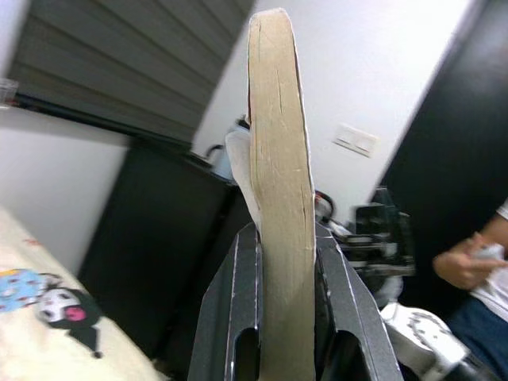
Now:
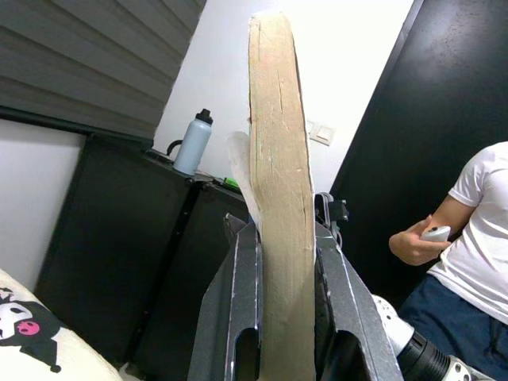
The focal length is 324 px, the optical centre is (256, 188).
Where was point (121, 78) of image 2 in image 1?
[169, 82]
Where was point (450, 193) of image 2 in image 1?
[499, 211]
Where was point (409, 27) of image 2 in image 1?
[463, 38]
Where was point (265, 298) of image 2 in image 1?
on the gripper
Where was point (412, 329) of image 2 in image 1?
[466, 349]
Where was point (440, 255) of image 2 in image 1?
[487, 278]
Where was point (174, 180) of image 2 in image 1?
[212, 183]
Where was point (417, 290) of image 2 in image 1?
[461, 315]
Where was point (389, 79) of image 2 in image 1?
[436, 91]
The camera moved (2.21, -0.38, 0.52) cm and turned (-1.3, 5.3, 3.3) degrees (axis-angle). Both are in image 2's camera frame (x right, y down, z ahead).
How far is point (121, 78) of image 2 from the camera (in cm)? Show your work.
In image 1: (169, 82)
Lens distortion: small
Without the rotation = (169, 82) rotated by (1.3, -5.3, -3.3) degrees = (129, 77)
Disparity in x = 129 - 121 = 8 px, too small to triangulate
Estimated depth ≈ 112.5 cm
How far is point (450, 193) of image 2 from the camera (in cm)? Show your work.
In image 1: (499, 211)
Lens distortion: small
Without the rotation = (499, 211) rotated by (1.3, -5.3, -3.3) degrees = (456, 190)
Disparity in x = 456 - 450 = 6 px, too small to triangulate
Estimated depth ≈ 96.1 cm
